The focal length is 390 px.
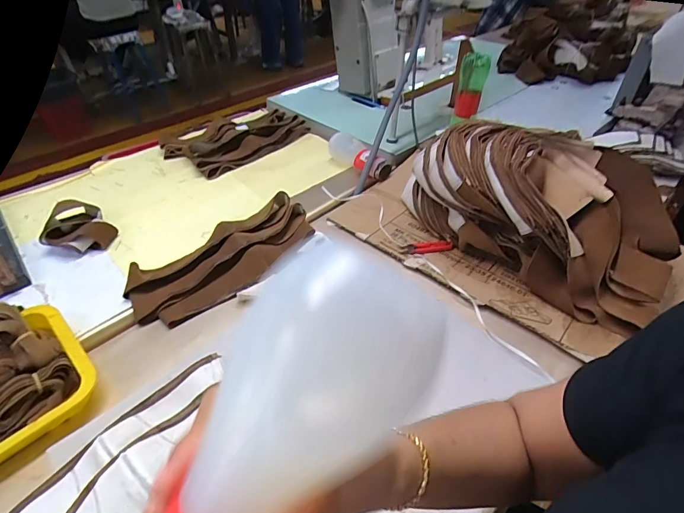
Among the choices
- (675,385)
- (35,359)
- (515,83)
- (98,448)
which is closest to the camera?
(675,385)

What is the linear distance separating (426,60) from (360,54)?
0.317 m

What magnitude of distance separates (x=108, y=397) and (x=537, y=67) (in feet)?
4.883

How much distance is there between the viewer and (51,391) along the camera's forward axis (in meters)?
0.499

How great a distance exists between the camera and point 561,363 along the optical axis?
0.538 m

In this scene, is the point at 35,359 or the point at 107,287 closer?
the point at 35,359

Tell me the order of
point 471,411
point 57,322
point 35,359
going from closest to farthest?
point 471,411 → point 35,359 → point 57,322

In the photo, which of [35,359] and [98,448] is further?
[35,359]

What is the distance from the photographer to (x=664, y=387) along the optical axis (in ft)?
0.701

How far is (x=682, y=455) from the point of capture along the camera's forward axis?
0.636 feet

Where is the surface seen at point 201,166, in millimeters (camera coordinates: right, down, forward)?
(-322, -207, 886)

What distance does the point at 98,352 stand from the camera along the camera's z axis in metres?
0.574

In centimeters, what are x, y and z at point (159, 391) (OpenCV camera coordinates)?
(-24.5, 18.2, 52.0)

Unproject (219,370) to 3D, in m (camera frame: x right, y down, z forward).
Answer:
(-0.171, 0.159, 0.542)

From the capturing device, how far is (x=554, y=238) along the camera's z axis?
1.932ft

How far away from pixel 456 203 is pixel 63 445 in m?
0.645

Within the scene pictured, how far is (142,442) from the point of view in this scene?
0.442 metres

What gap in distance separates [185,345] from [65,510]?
0.755 ft

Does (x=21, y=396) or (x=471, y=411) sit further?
(x=21, y=396)

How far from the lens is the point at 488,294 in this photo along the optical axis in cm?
63.0

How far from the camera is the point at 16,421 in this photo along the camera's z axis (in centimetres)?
47.6

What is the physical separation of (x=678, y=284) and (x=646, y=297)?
0.364ft
